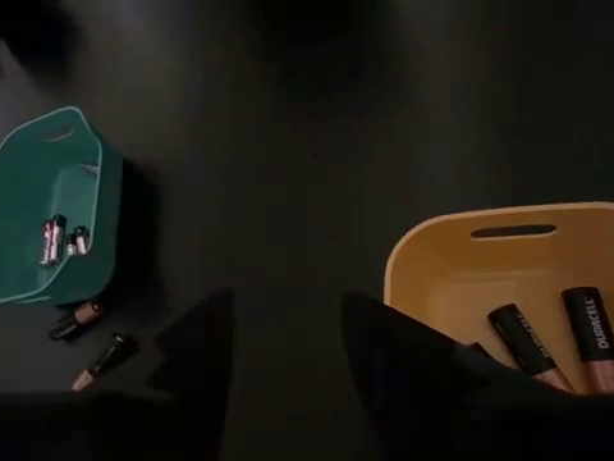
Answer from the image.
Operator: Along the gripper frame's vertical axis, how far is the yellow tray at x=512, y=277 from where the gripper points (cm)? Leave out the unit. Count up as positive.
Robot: -3.7
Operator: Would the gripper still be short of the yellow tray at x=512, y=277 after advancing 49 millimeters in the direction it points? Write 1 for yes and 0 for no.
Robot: 1
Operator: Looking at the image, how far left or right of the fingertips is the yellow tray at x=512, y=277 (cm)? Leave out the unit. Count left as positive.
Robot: -12.4
